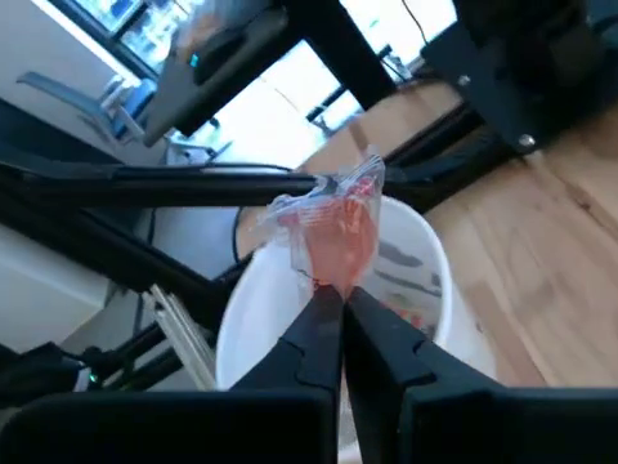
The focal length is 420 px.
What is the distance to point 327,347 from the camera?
0.234 ft

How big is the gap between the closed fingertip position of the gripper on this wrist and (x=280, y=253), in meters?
0.17

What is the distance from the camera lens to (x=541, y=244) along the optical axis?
0.29m

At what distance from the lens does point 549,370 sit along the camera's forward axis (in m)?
0.24

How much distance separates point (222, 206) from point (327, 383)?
0.27 m

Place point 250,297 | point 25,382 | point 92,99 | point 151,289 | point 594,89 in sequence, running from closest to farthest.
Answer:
1. point 250,297
2. point 594,89
3. point 151,289
4. point 25,382
5. point 92,99

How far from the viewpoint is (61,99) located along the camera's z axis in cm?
265.5

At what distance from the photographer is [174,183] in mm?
309

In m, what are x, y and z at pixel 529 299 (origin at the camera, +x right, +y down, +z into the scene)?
(0.144, 0.044, 0.272)

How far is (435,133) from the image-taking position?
377 mm

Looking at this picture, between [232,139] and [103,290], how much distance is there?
4.379ft

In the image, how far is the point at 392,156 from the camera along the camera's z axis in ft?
1.29

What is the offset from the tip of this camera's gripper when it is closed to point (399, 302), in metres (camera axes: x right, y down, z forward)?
(0.056, 0.032, 0.194)

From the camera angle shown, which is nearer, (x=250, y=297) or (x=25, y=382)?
(x=250, y=297)

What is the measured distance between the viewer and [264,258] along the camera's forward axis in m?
0.28

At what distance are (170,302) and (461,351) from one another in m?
0.26

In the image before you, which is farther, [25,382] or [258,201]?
[25,382]

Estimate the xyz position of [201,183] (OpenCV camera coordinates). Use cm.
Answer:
(-8.1, -3.6, 31.3)

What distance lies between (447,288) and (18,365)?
0.47 m

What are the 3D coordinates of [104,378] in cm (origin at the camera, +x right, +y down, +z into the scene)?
(-25.7, 18.4, 51.8)

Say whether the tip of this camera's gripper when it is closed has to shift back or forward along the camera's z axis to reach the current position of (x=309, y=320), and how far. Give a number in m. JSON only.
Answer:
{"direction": "back", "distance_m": 0.026}

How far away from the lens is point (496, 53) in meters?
0.37

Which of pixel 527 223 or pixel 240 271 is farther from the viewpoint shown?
pixel 240 271

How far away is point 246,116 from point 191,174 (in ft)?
8.38

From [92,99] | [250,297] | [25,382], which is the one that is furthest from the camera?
[92,99]

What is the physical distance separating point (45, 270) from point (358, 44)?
8.267 feet

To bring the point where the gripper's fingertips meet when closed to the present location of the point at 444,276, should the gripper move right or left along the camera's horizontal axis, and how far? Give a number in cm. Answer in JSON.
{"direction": "right", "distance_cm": 5.0}
